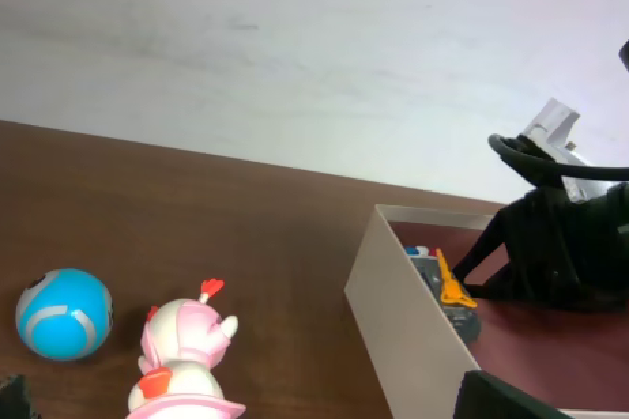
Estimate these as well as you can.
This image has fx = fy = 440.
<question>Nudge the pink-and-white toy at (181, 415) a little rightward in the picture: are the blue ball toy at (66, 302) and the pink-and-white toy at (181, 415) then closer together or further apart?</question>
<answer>Further apart</answer>
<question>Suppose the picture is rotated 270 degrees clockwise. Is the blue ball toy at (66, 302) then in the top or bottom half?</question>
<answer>Bottom</answer>
